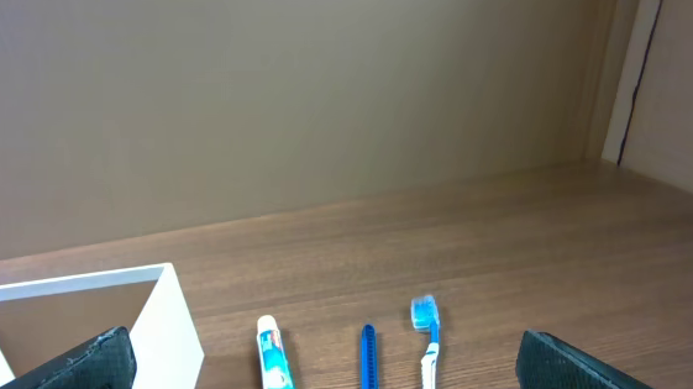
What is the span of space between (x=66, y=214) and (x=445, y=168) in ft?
1.900

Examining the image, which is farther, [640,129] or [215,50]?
[640,129]

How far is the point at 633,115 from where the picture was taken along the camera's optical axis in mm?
650

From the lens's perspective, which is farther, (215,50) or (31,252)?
(31,252)

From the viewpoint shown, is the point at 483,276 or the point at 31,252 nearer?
the point at 483,276

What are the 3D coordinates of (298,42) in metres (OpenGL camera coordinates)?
(-0.064, 0.202, -0.535)

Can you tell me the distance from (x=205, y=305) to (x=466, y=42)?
493 mm

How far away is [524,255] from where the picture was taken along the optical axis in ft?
1.501

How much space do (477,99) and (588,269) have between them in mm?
305

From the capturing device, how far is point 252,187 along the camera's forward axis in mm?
606

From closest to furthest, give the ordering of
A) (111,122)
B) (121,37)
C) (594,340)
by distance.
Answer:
(594,340)
(121,37)
(111,122)

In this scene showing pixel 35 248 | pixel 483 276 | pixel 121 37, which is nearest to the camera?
pixel 483 276

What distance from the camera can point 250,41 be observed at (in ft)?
1.715

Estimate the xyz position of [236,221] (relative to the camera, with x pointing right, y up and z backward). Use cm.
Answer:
(-17.0, -4.2, -61.4)

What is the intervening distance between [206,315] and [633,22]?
2.396 feet

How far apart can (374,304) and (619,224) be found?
329 millimetres

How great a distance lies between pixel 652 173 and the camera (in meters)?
0.624

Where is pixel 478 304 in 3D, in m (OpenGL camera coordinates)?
(0.127, -0.106, -0.388)

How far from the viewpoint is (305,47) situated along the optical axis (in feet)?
1.770

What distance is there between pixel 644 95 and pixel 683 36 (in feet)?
0.302

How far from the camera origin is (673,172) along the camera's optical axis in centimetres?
59.1

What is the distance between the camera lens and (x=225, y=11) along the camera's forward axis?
0.502 meters

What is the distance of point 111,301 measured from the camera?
1.023ft
